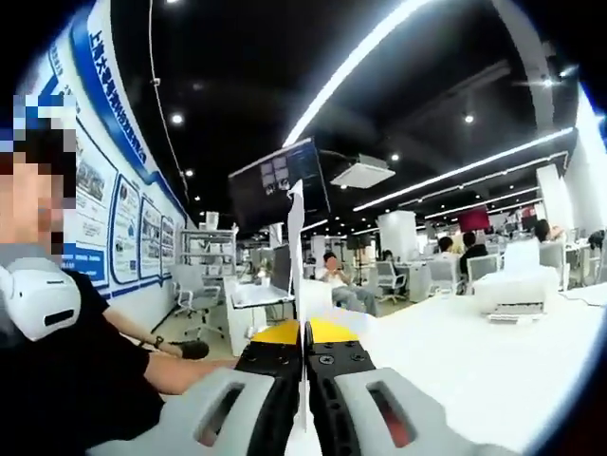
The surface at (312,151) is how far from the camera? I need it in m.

0.83

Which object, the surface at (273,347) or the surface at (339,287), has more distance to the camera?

surface at (339,287)

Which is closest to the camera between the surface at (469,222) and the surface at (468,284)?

surface at (468,284)

